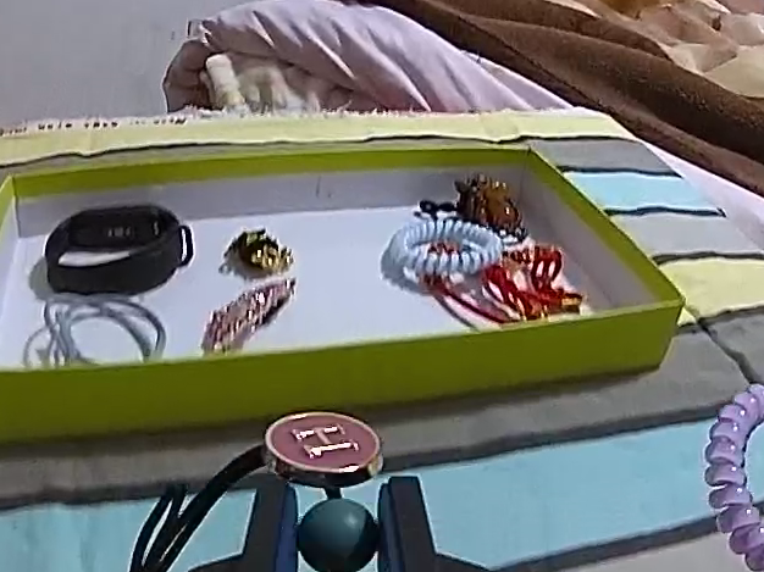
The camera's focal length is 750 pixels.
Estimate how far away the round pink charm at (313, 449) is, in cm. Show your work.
Actual size ≈ 1.9 cm
Edge pixels: (265, 449), (380, 449)
Apparent size = 380 − 265 = 115 px
Distance = focal length × actual size ÷ apparent size = 750 × 1.9 ÷ 115 = 12.4 cm
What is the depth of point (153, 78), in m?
1.441
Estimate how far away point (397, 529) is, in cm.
10.2
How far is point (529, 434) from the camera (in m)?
0.264
